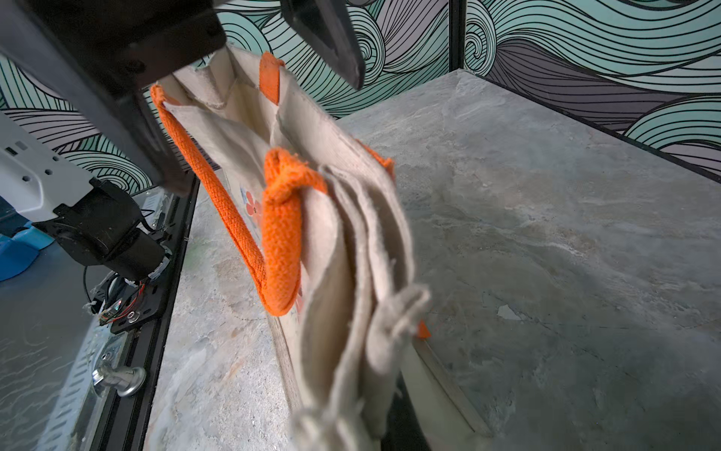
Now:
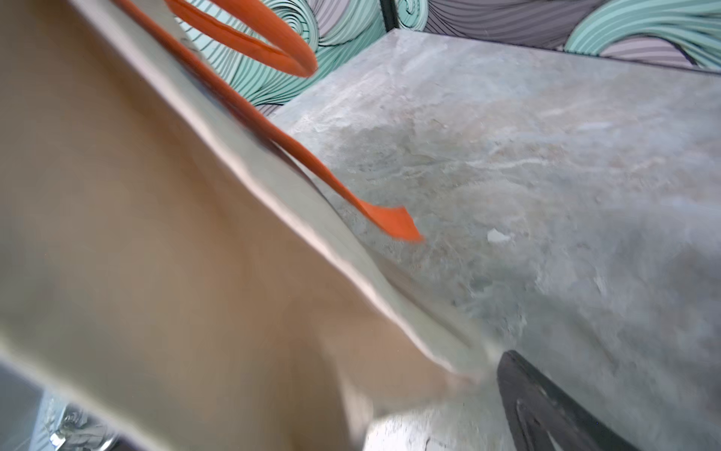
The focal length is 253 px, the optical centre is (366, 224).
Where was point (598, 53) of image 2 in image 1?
[659, 150]
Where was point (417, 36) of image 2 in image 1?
[478, 82]
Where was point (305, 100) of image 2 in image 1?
[358, 120]
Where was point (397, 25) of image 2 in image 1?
[461, 65]
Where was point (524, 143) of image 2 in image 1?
[557, 225]
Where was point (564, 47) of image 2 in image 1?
[625, 135]
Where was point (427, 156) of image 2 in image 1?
[460, 211]
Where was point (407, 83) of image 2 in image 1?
[457, 129]
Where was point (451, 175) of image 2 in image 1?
[478, 237]
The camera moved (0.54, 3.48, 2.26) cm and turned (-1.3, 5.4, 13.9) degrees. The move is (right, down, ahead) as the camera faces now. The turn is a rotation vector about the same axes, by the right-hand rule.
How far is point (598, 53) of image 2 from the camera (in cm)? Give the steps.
In image 1: (659, 150)
Lens distortion: small, but non-square pixels can throw off triangulation
Depth by eye ≈ 38.6 cm
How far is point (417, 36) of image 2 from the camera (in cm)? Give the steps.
In image 1: (478, 82)
Lens distortion: small, but non-square pixels can throw off triangulation
Depth by eye ≈ 59.9 cm
